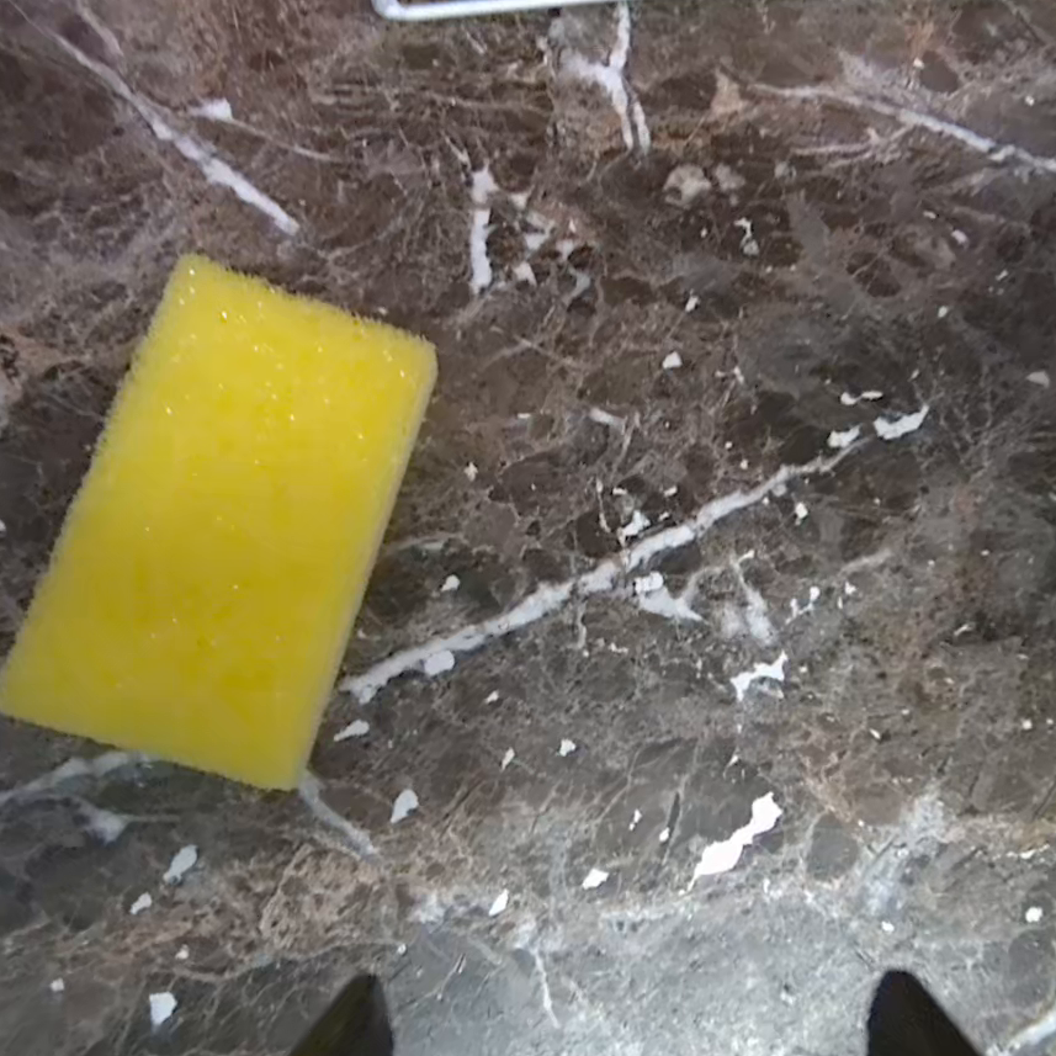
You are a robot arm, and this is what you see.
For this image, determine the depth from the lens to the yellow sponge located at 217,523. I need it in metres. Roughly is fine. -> About 0.21 metres.
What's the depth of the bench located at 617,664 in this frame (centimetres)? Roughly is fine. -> About 24 centimetres.
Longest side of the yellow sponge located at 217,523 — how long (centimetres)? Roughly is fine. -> About 11 centimetres.
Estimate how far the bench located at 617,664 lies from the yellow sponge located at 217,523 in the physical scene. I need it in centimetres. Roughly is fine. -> About 11 centimetres.
